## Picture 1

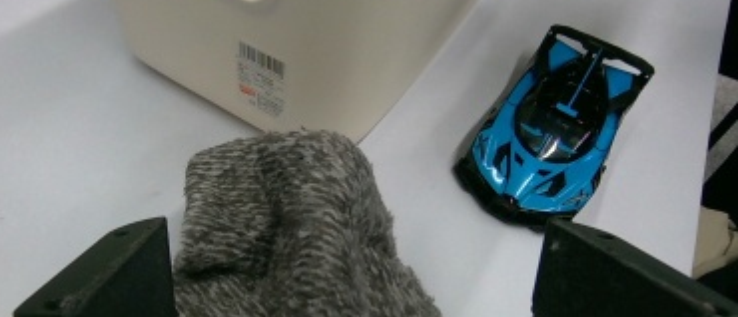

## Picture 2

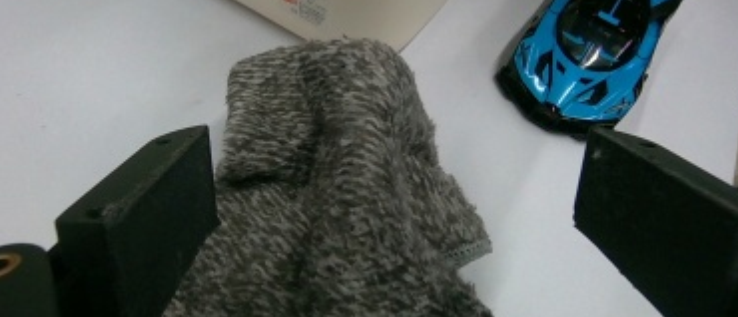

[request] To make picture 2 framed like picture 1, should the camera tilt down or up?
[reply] up
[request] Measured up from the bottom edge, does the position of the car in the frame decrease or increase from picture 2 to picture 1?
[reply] decrease
